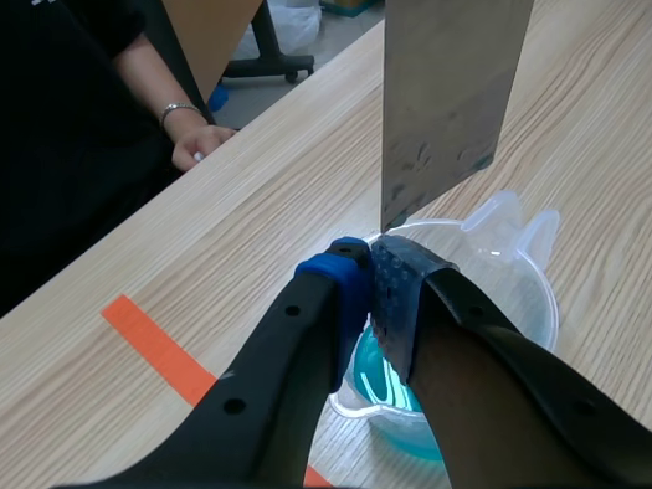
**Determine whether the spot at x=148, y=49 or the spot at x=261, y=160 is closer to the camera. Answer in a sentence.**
Comparing the spot at x=148, y=49 with the spot at x=261, y=160, the nearer to the camera is the spot at x=261, y=160.

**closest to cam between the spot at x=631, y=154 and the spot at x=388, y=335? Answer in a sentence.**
Between the spot at x=631, y=154 and the spot at x=388, y=335, the one more in the foreground is the spot at x=388, y=335.

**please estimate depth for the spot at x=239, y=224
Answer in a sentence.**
Seen from the camera, the spot at x=239, y=224 lies at a depth of 0.374 metres.

